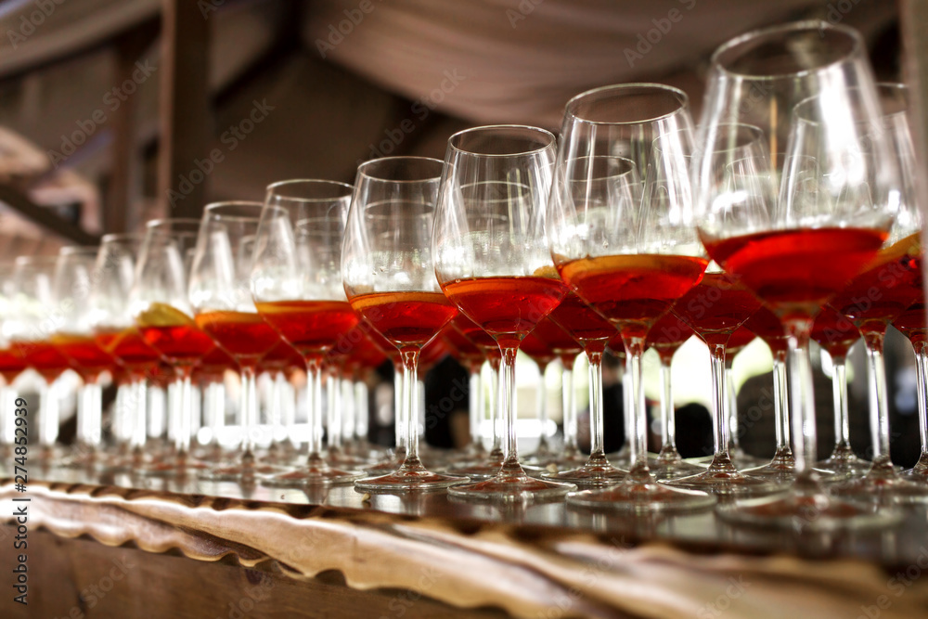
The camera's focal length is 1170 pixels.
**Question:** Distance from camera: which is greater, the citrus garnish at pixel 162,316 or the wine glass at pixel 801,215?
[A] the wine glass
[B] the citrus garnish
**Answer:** [B] the citrus garnish

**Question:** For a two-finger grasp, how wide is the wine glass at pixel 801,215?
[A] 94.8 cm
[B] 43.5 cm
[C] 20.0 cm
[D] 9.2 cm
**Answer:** [D] 9.2 cm

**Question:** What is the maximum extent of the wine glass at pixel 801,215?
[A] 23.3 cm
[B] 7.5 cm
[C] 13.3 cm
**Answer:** [A] 23.3 cm

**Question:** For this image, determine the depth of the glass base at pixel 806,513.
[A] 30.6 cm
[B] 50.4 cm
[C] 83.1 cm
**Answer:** [B] 50.4 cm

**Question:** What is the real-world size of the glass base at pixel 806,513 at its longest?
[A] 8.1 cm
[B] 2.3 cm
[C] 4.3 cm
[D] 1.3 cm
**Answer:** [A] 8.1 cm

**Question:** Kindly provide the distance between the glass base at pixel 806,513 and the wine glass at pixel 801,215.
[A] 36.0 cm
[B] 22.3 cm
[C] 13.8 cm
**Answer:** [C] 13.8 cm

